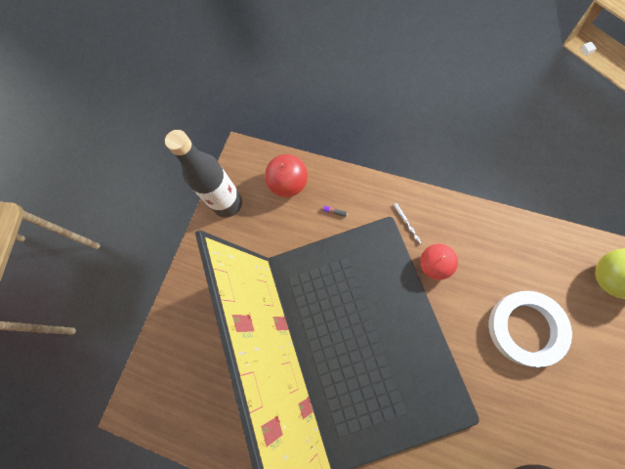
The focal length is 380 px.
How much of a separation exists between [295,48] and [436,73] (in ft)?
2.373

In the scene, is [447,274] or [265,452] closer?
[265,452]

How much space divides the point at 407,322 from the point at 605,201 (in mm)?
1475

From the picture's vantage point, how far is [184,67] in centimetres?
200.8

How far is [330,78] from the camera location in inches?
75.07

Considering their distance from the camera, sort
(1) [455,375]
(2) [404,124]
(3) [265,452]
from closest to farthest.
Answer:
(3) [265,452], (1) [455,375], (2) [404,124]

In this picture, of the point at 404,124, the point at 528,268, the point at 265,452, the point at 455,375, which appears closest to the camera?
the point at 265,452

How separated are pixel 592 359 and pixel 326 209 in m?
0.491

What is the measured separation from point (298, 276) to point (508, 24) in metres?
1.944

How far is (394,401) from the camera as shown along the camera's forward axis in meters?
0.598

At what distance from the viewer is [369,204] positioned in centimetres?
71.1

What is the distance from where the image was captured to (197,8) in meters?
2.122

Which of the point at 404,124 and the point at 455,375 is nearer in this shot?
the point at 455,375

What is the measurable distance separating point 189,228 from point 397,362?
1.459 feet

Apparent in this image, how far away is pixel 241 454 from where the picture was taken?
0.606m

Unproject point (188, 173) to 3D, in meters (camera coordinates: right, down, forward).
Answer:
(-0.185, -0.092, 0.574)

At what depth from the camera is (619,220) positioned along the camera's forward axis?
5.168 feet

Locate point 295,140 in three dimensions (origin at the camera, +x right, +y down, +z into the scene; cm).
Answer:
(-8.1, -44.9, 182.1)

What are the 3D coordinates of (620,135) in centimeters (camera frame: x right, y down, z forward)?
(135.7, -43.6, 168.4)

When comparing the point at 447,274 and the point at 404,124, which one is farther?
the point at 404,124

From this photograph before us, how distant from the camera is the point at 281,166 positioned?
2.195 ft

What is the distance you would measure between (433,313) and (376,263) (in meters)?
0.123

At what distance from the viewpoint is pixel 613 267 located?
583mm
